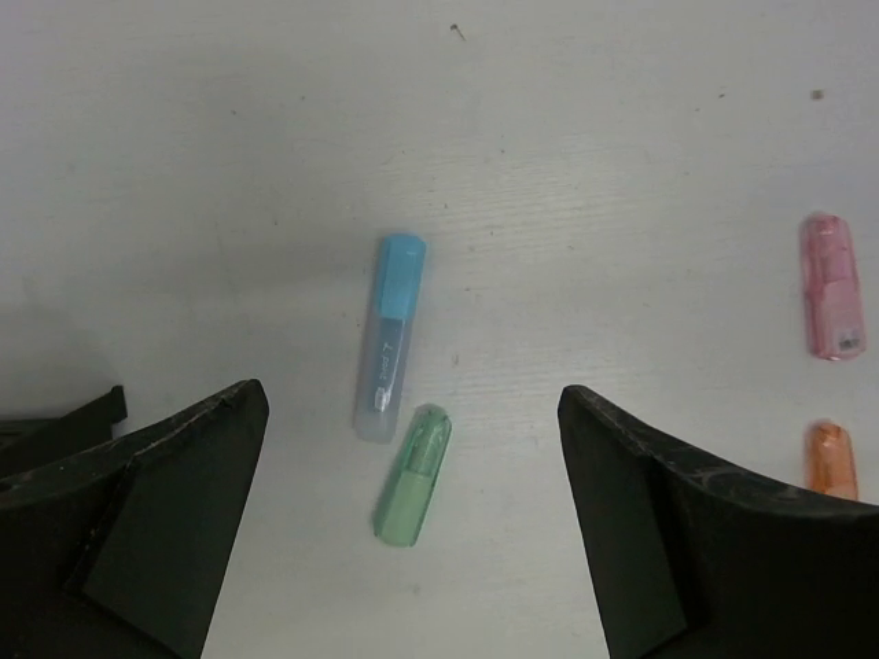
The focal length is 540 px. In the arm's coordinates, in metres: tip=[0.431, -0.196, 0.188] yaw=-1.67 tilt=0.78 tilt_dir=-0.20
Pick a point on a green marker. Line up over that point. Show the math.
Green marker: at (401, 511)
Where the gripper would land: (395, 334)
Error right in the image ≈ 0.003 m
Error up in the image ≈ -0.105 m
Image right, in the arm's axes = (cos(yaw), sin(yaw)) = (cos(-1.67), sin(-1.67)) = (-0.099, -0.995)
Image up, in the arm's axes = (-sin(yaw), cos(yaw)) = (0.995, -0.099)
Move = error right × image right + error up × image up = 0.003 × (-0.099, -0.995) + (-0.105) × (0.995, -0.099) = (-0.105, 0.007) m
Target = tip + move = (0.431, -0.196) + (-0.105, 0.007) = (0.326, -0.189) m
Length of the move = √((-0.105)² + 0.007²) = 0.105 m
Lined up to begin with (within 0.02 m)? 0.105 ≥ 0.02, so no
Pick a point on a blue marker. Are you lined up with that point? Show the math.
Blue marker: at (401, 261)
Where the gripper would land: (395, 334)
Error right in the image ≈ 0.003 m
Error up in the image ≈ 0.040 m
Image right, in the arm's axes = (cos(yaw), sin(yaw)) = (cos(-1.67), sin(-1.67)) = (-0.099, -0.995)
Image up, in the arm's axes = (-sin(yaw), cos(yaw)) = (0.995, -0.099)
Move = error right × image right + error up × image up = 0.003 × (-0.099, -0.995) + 0.040 × (0.995, -0.099) = (0.040, -0.007) m
Target = tip + move = (0.431, -0.196) + (0.040, -0.007) = (0.471, -0.203) m
Length of the move = √(0.040² + (-0.007)²) = 0.041 m
Lined up (within 0.02 m)? 0.041 ≥ 0.02, so no
